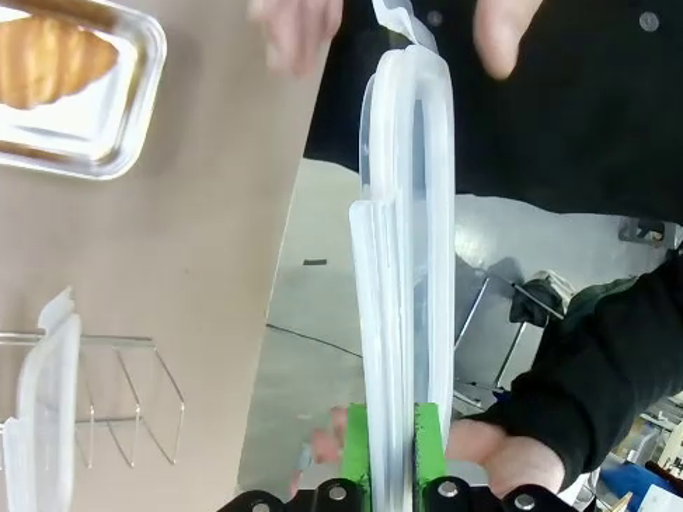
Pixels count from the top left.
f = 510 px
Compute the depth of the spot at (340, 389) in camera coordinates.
1.886 m.

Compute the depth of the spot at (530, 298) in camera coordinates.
1.981 m.

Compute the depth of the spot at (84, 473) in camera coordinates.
0.433 m.

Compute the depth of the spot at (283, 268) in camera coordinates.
1.586 m.

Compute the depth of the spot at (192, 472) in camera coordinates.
0.511 m.

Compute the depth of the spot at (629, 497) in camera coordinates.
2.006 m.

